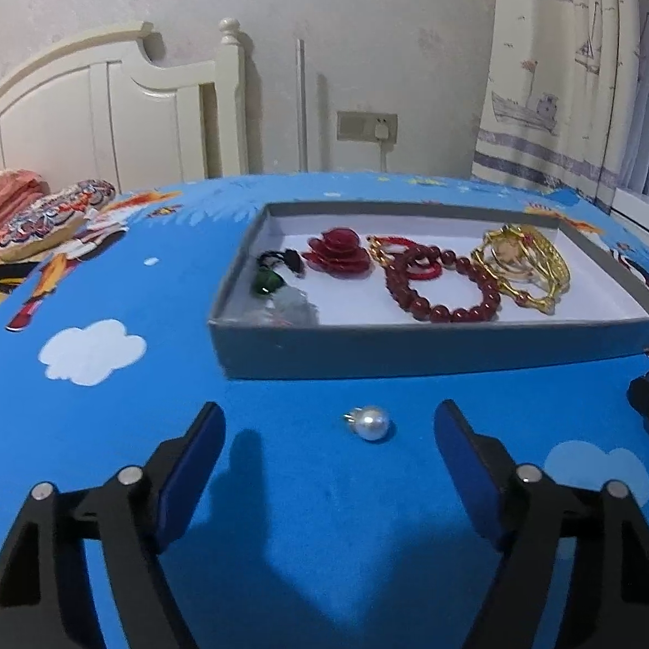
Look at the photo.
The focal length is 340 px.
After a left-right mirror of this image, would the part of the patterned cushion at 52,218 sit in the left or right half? Right.
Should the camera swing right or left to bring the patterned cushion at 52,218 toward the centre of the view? Left.
